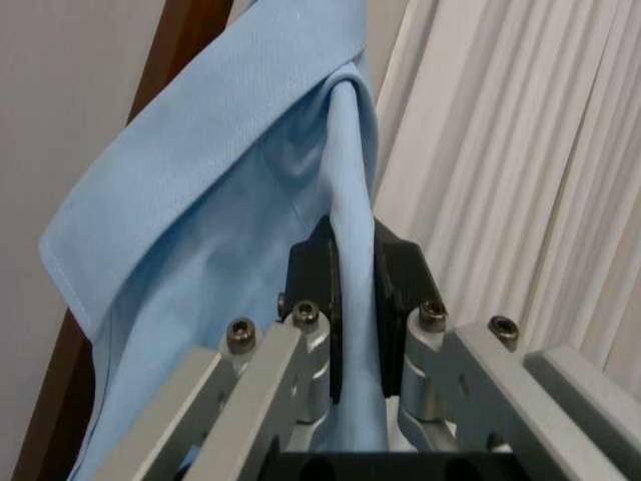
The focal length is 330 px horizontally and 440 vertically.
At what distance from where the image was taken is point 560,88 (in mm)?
458

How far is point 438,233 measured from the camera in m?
0.490

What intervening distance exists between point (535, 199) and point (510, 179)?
1.55 inches

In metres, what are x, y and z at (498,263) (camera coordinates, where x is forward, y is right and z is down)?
(0.458, 0.256, 0.021)

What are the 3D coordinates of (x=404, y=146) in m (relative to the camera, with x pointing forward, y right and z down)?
(0.538, 0.143, -0.120)

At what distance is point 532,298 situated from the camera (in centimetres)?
45.5

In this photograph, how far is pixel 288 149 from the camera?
0.154 metres

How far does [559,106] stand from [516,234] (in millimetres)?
150

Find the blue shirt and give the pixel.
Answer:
(220,150)

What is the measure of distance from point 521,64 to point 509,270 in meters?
0.230

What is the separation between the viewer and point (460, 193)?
0.486 m

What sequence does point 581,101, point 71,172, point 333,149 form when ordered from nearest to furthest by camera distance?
1. point 333,149
2. point 71,172
3. point 581,101

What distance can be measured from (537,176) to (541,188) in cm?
1.4

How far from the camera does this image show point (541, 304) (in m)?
0.454

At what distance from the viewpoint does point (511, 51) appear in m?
0.485

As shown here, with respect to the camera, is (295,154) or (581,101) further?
(581,101)

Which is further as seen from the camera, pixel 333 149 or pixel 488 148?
pixel 488 148

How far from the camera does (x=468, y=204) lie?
1.570ft
